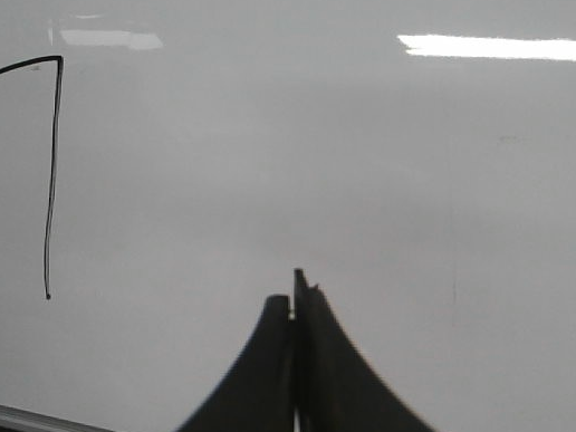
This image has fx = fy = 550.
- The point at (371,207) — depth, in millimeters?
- About 336 mm.
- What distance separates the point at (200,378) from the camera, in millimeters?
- About 396 mm.
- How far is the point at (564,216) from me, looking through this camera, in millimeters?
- About 306 mm.
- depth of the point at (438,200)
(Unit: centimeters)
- About 32.4 cm.
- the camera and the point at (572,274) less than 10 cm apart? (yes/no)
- No.
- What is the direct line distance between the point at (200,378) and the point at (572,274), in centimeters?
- About 24.9 cm.
